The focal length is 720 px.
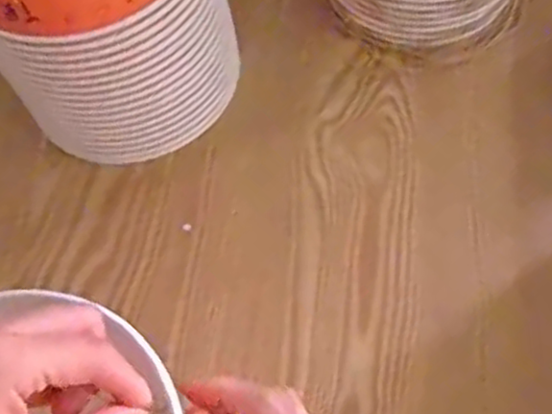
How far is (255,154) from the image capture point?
52.1cm

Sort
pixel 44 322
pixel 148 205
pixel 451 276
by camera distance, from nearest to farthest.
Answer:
1. pixel 44 322
2. pixel 451 276
3. pixel 148 205

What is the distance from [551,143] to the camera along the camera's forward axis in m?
0.512

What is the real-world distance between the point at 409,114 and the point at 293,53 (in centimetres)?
10.3

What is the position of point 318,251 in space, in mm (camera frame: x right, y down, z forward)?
(29, 30, 484)

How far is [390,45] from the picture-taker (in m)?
0.557

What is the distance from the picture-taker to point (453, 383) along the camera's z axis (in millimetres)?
432

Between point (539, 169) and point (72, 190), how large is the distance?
13.27 inches

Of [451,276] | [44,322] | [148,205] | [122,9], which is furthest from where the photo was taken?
[148,205]

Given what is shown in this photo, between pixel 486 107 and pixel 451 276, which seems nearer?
pixel 451 276

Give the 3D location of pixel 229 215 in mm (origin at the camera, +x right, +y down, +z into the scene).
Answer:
(-32, 6, 502)

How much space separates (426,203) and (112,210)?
222 millimetres

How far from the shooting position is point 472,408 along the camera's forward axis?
422 millimetres

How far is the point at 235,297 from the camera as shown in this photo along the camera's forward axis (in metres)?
0.476

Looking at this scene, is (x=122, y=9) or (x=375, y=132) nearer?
(x=122, y=9)

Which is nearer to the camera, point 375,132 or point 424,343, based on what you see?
point 424,343

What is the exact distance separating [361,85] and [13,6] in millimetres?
254

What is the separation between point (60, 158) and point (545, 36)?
1.255ft

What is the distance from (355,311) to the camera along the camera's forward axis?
463 millimetres

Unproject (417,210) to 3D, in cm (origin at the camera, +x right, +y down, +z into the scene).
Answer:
(9.8, 0.3, 49.4)

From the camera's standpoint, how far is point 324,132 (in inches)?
20.70

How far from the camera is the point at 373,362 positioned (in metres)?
0.447

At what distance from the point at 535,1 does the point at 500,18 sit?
3.2 cm
